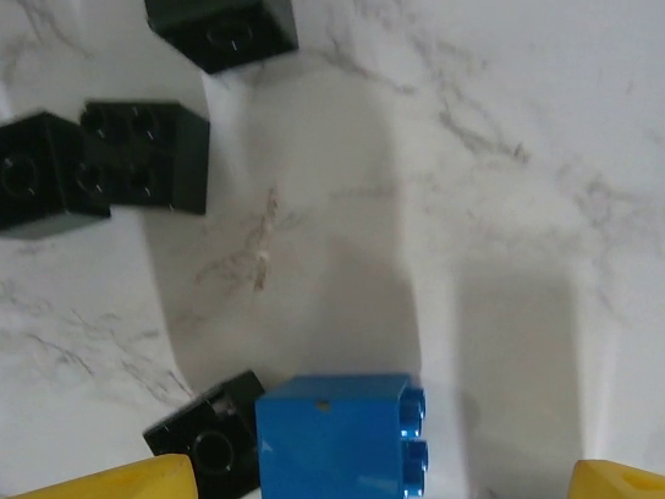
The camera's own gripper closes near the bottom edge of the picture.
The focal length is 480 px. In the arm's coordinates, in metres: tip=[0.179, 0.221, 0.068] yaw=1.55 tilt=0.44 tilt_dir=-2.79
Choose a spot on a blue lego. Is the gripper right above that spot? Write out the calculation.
Blue lego: at (344, 453)
Spot straight below the gripper: (402, 439)
Gap right in the image ≈ -0.015 m
Gap up in the image ≈ -0.004 m
Image right, in the arm's axes = (cos(yaw), sin(yaw)) = (cos(1.55), sin(1.55)) = (0.021, 1.000)
Image up, in the arm's axes = (-sin(yaw), cos(yaw)) = (-1.000, 0.021)
Move = gap right · image right + gap up · image up = -0.015 · (0.021, 1.000) + (-0.004) · (-1.000, 0.021) = (0.004, -0.015) m
New position = tip + move = (0.179, 0.221) + (0.004, -0.015) = (0.183, 0.206) m
Length of the move = √(0.004² + (-0.015)²) = 0.016 m
Lined up (within 0.02 m)? 0.016 < 0.02, so yes
